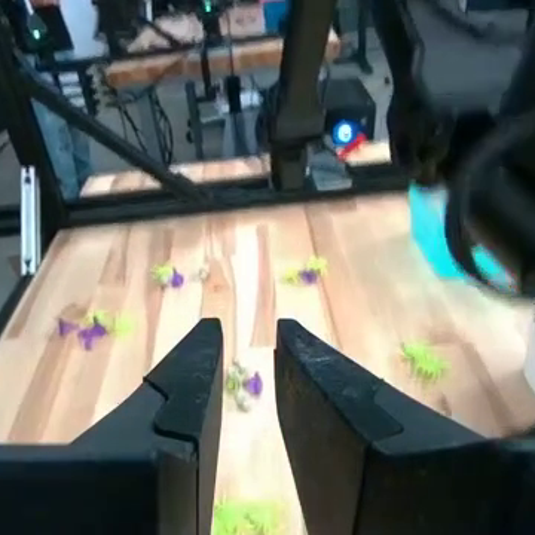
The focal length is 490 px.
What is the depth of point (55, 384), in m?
0.48
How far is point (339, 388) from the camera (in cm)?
7.3
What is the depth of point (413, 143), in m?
0.27
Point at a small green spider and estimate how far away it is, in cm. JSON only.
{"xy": [430, 366], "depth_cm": 43.0}
